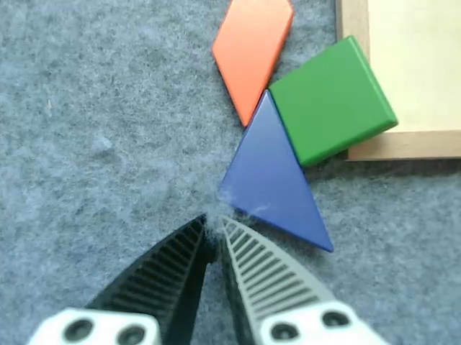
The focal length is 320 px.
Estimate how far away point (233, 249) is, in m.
0.105
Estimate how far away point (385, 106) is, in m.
0.107
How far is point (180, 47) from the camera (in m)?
0.137
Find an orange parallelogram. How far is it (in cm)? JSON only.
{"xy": [255, 26], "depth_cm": 12.6}
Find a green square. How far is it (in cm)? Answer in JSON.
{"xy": [332, 103], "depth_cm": 11.5}
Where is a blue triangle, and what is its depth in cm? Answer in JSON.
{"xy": [264, 185], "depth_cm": 12.0}
